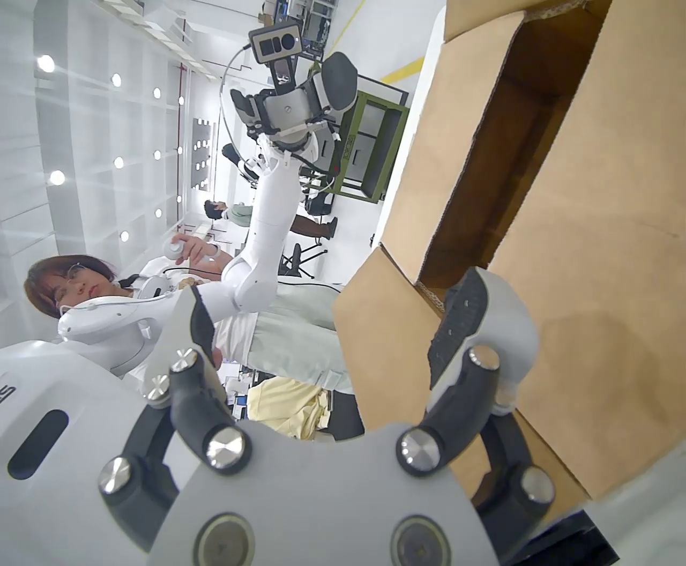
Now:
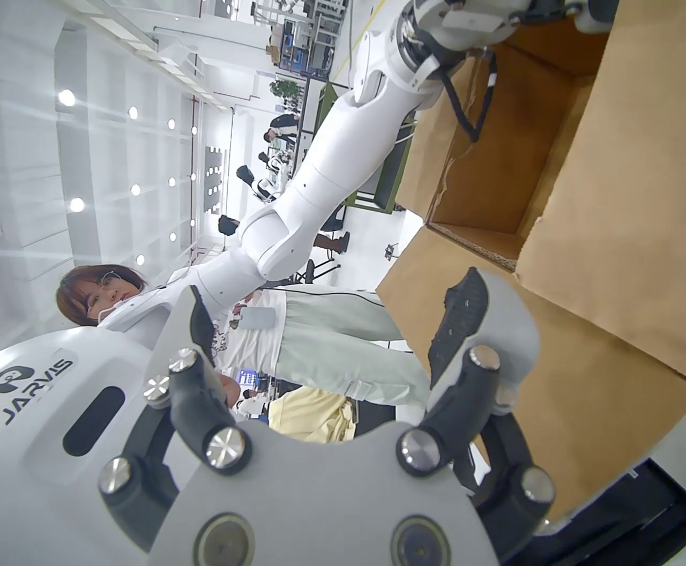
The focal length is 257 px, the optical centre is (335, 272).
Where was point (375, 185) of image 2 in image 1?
[363, 171]
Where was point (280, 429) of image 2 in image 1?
[257, 414]
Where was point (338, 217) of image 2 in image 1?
[327, 202]
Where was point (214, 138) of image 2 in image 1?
[202, 109]
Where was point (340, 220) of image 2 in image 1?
[329, 204]
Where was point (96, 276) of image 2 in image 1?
[62, 269]
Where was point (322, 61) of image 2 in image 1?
[317, 33]
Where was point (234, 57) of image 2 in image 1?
[225, 24]
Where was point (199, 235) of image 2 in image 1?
[186, 211]
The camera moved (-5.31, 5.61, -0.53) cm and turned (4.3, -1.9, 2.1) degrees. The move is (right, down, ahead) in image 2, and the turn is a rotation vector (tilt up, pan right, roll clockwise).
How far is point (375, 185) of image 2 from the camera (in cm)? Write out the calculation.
In image 1: (363, 171)
Lens distortion: small
Corrected for the turn = (363, 171) rotated by (-4.3, 1.9, -2.1) degrees = (368, 191)
Shift in x = 368 - 375 = -7 px, too small to triangulate
Depth by eye ~ 204.3 cm
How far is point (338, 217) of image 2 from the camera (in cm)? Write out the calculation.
In image 1: (327, 202)
Lens distortion: small
Corrected for the turn = (327, 202) rotated by (-4.3, 1.9, -2.1) degrees = (333, 223)
Shift in y = 223 - 217 = 6 px, too small to triangulate
Depth by eye ~ 324.4 cm
